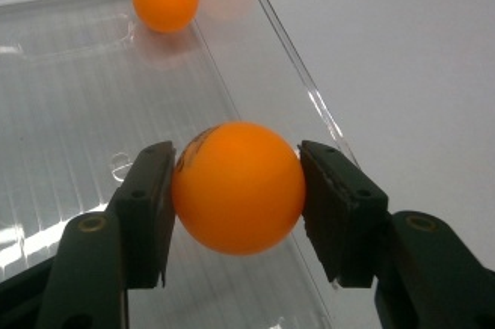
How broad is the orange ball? Approximately 3.6 cm.
